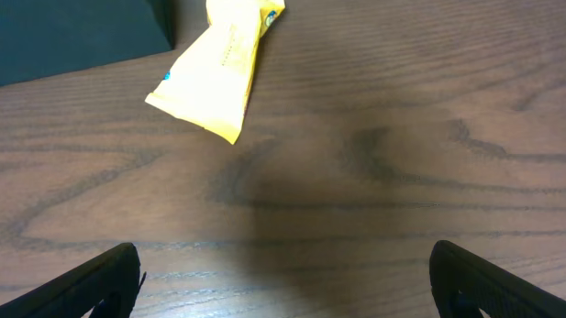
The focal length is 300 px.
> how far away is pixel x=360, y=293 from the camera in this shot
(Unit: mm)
183 millimetres.
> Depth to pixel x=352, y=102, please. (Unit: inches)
8.7 inches.
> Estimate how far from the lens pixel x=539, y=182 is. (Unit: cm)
20.5 centimetres.
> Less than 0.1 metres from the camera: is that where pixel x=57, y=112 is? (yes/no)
No.
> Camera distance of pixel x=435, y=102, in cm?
22.3 centimetres.
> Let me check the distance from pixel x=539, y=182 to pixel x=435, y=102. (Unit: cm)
8.8 centimetres.
